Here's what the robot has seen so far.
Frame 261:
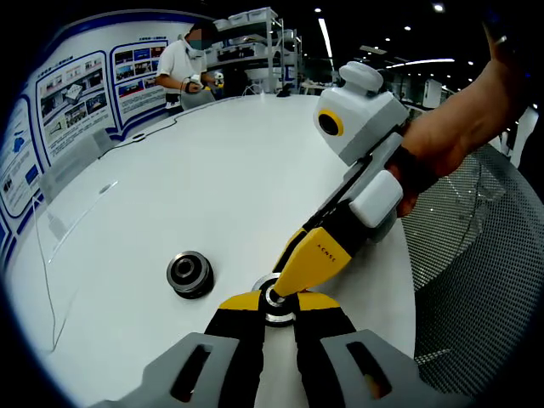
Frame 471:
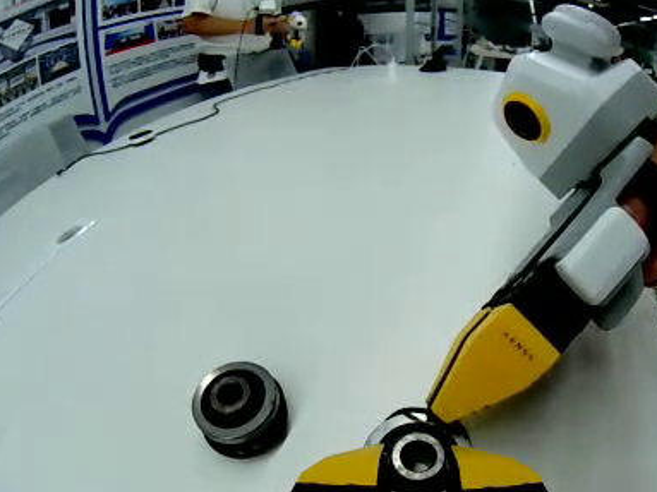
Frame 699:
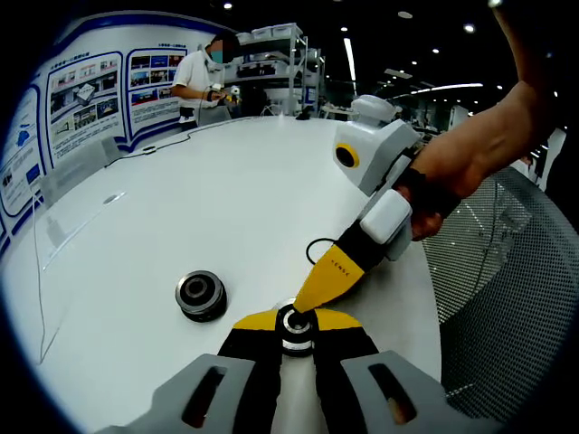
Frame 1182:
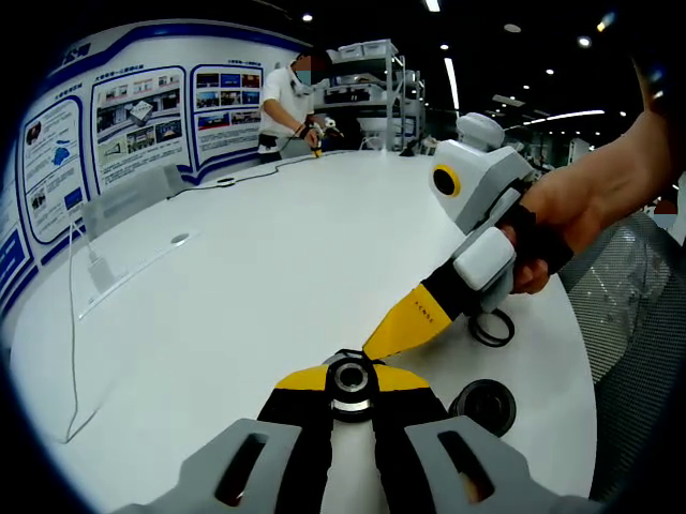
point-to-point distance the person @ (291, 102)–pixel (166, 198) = 95.8 cm.
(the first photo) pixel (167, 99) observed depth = 113.9 cm.
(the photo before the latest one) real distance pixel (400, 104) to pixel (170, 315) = 689.2 cm.
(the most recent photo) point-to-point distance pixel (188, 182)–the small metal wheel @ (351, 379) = 229.3 cm.
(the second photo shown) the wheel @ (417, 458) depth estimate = 11.8 cm.
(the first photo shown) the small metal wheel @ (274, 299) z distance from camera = 12.2 cm.
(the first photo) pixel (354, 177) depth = 14.8 cm.
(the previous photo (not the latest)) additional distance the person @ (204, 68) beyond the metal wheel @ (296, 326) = 82.9 cm.
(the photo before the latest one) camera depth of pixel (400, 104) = 461.9 cm.
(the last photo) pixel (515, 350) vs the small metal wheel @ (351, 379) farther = Pixel (515, 350).
